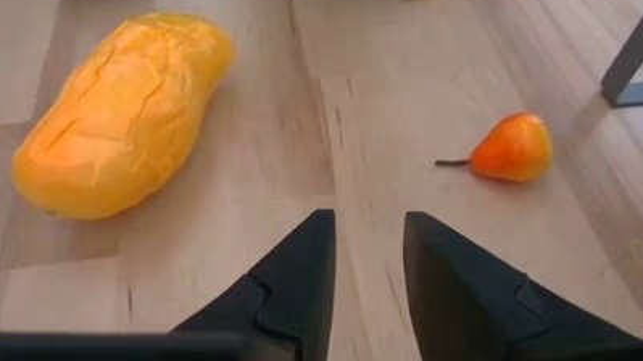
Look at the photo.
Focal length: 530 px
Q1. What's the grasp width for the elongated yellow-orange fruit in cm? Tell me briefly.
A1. 5.5 centimetres wide.

